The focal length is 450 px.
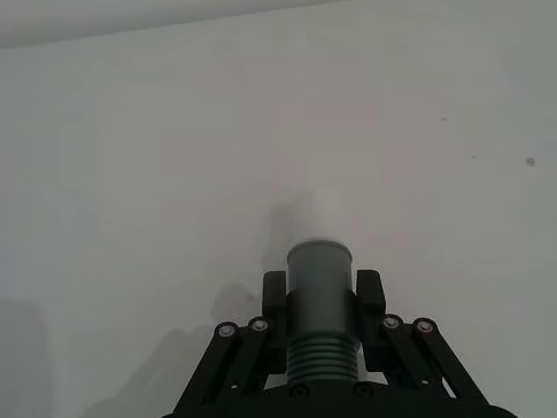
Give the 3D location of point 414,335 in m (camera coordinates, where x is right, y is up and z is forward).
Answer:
(0.043, -0.041, 0.141)

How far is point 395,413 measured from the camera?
0.10 metres

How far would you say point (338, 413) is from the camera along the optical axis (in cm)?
10.3

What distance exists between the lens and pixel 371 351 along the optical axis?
0.14 m

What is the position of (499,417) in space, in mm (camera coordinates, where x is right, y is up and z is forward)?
(51, -48, 99)

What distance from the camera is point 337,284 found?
0.16m

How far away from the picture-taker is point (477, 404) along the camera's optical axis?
0.340ft

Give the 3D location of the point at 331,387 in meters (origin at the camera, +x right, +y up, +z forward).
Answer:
(0.013, -0.044, 0.110)

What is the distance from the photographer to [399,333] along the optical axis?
14.0 centimetres

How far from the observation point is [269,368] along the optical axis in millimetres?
142

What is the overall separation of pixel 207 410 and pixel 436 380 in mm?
64

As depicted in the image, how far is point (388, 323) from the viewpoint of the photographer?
0.478ft

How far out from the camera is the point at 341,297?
0.507ft
